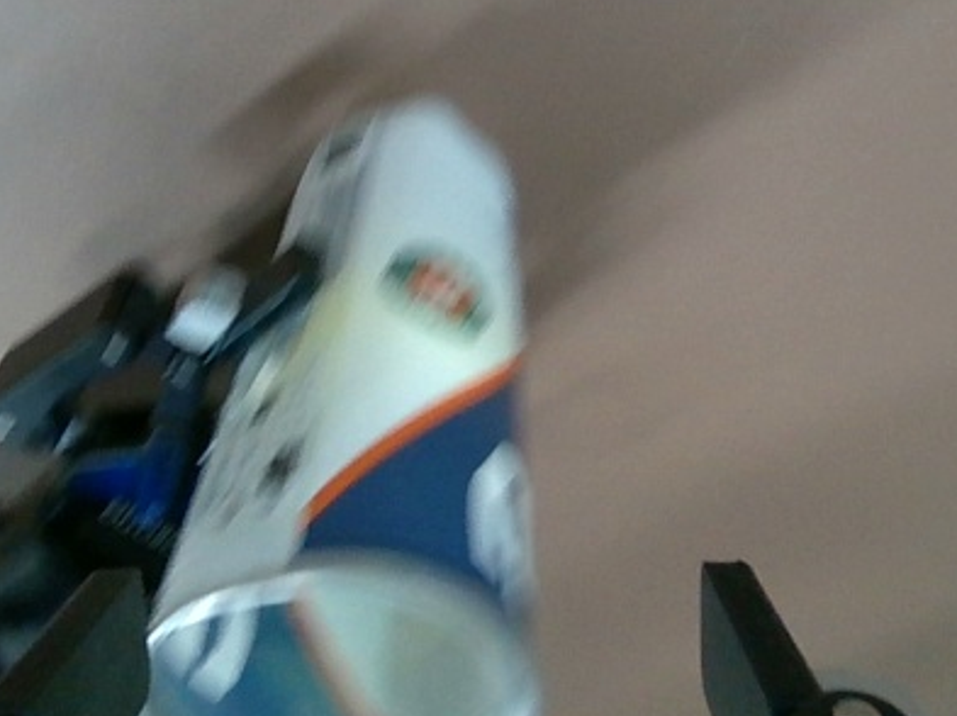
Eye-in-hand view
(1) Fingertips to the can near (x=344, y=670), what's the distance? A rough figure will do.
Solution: The fingertips are 0.04 m from the can near (x=344, y=670).
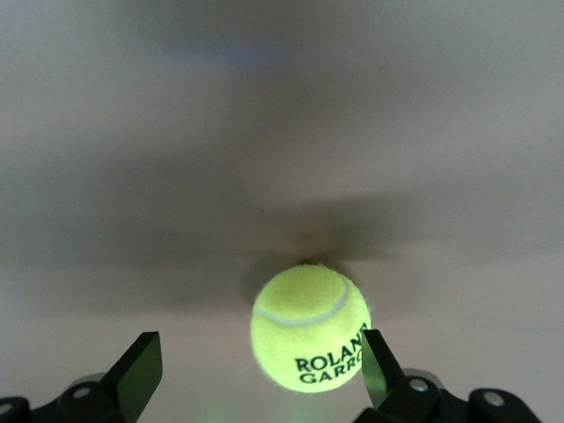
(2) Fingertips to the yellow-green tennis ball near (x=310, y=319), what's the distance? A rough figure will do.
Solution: The fingertips are 0.03 m from the yellow-green tennis ball near (x=310, y=319).
